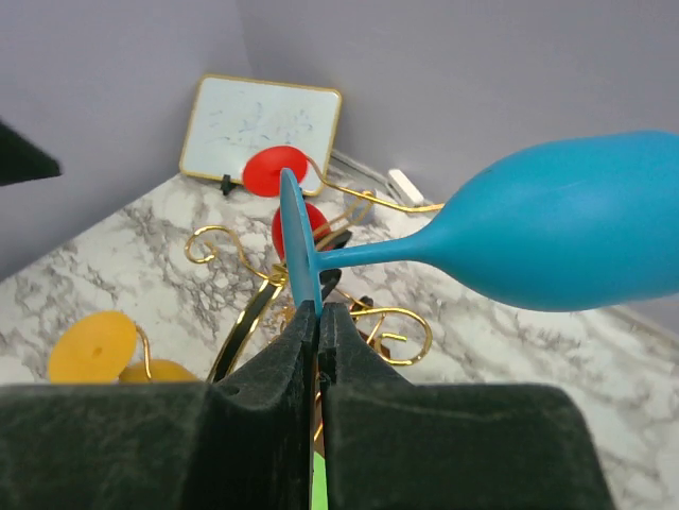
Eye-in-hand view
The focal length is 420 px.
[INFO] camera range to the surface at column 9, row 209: 0.693 m
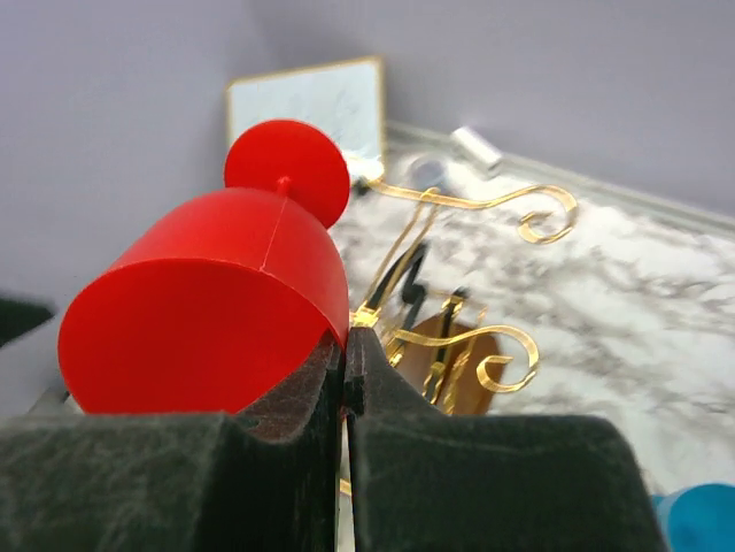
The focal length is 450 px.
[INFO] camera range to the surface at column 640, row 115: 0.570 m
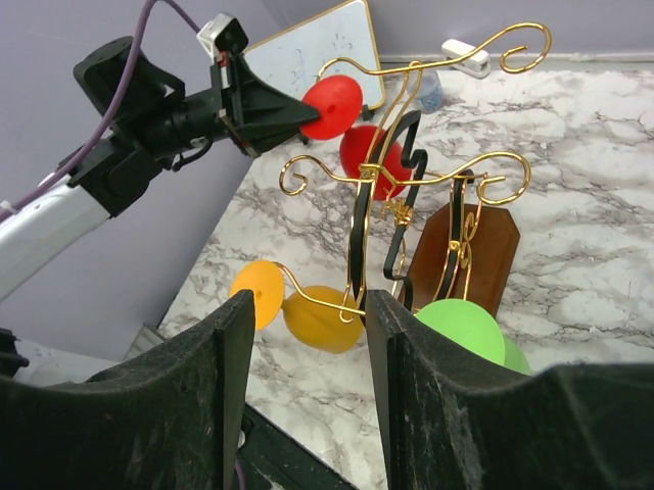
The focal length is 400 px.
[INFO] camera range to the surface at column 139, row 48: 0.386 m
